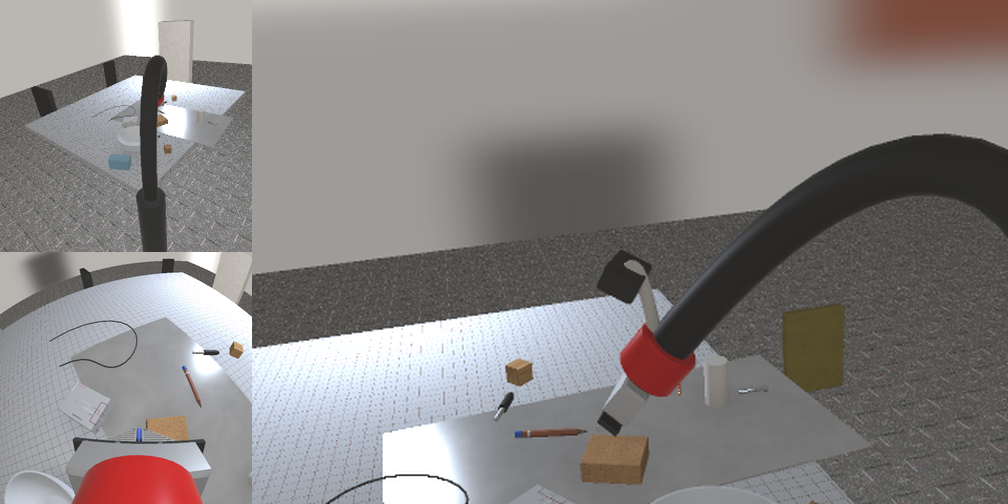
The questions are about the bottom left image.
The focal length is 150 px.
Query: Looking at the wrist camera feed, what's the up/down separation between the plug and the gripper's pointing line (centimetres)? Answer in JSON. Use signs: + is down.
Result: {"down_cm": -9.9}
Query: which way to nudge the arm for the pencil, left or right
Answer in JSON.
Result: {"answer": "right"}
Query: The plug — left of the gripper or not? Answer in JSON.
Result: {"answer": false}
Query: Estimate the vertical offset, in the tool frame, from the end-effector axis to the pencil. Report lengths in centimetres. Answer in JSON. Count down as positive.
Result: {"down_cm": -3.1}
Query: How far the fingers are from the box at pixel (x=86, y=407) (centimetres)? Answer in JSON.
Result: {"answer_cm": 10.3}
